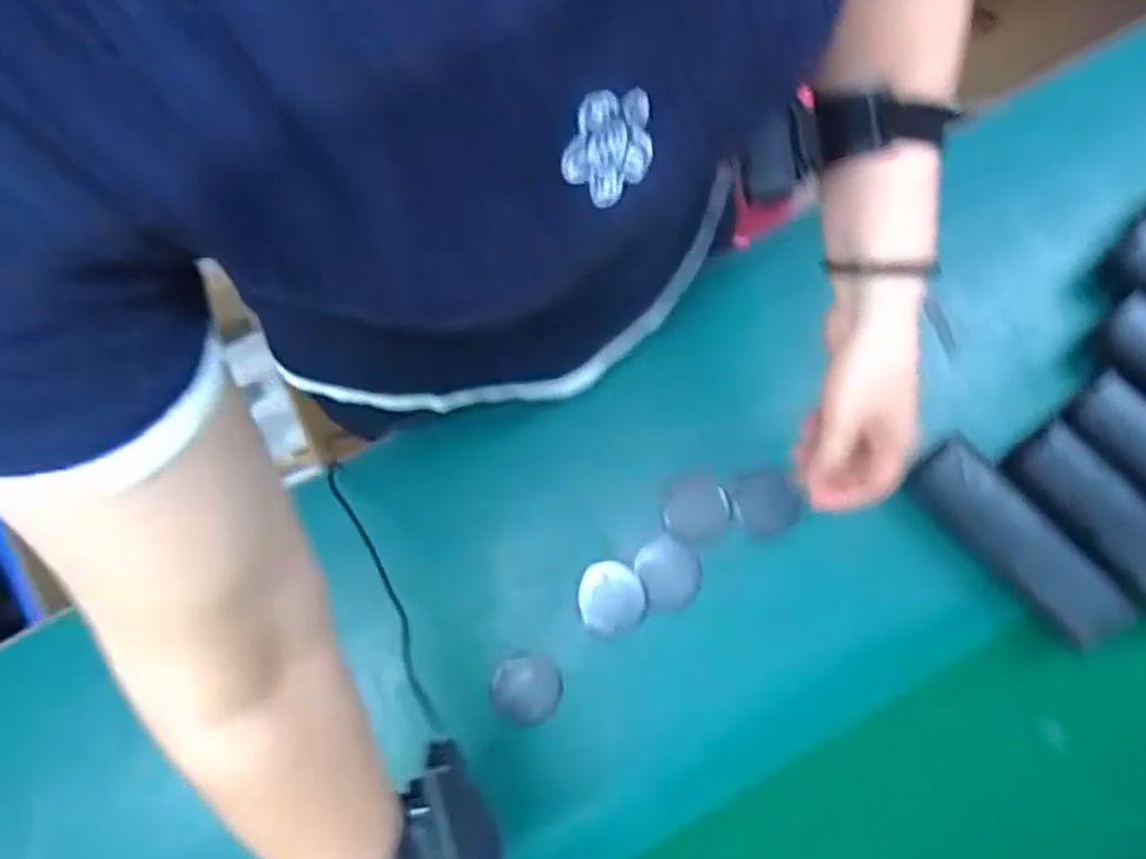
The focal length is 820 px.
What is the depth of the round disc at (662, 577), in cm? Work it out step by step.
Edge pixels: (655, 538), (683, 606)
Physical size ≈ 5.4 cm
Size in pixels = √((683 - 655)² + (606 - 538)²) = 74 px
Depth = focal length × physical size / size in pixels = 820 × 5.4 / 74 = 59.8 cm
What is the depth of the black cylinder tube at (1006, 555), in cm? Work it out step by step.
Edge pixels: (925, 455), (1116, 633)
Physical size ≈ 18.4 cm
Size in pixels = √((1116 - 925)² + (633 - 455)²) = 261 px
Depth = focal length × physical size / size in pixels = 820 × 18.4 / 261 = 57.8 cm
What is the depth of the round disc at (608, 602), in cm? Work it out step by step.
Edge pixels: (611, 560), (611, 634)
Physical size ≈ 5.4 cm
Size in pixels = 634 - 560 = 74 px
Depth = focal length × physical size / size in pixels = 820 × 5.4 / 74 = 59.8 cm
